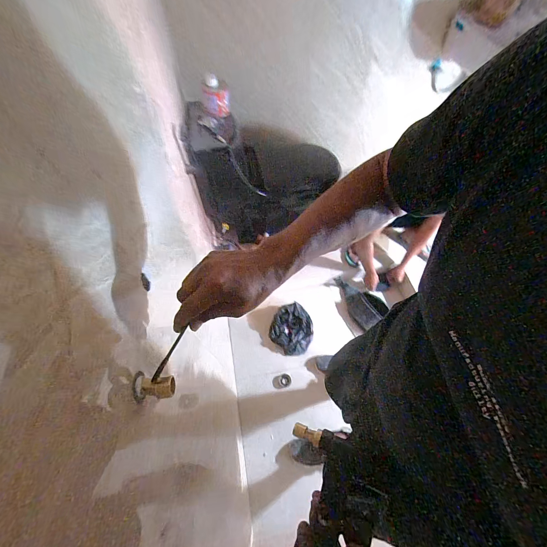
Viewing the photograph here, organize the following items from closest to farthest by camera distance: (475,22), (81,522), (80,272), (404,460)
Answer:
1. (80,272)
2. (404,460)
3. (81,522)
4. (475,22)

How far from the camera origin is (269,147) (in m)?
1.404

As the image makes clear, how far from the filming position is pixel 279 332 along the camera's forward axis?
1391mm

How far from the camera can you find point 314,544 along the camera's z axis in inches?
13.99

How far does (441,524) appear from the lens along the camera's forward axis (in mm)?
341

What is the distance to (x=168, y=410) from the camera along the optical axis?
1.121m

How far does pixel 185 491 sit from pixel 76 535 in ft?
1.131

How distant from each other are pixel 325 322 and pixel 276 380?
1.288 ft

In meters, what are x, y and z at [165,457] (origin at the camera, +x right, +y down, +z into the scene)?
(-0.429, 0.726, 1.049)

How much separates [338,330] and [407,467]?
3.298 ft

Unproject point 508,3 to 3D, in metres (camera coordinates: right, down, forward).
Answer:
(1.048, -1.202, 1.180)

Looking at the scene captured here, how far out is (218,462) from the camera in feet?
3.642

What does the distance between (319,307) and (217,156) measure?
0.912 meters

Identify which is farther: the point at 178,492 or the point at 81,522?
the point at 178,492

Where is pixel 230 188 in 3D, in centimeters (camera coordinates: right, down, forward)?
(-19.2, -37.7, 117.8)

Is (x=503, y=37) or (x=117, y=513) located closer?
(x=117, y=513)

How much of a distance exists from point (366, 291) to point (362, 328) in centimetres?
21.2

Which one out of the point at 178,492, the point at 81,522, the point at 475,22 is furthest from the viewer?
the point at 475,22

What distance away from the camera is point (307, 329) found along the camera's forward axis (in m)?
1.388

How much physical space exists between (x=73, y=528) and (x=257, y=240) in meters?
1.289

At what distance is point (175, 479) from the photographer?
3.379 ft

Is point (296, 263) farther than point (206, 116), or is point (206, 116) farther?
point (206, 116)

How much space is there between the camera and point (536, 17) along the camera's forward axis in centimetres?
119.5
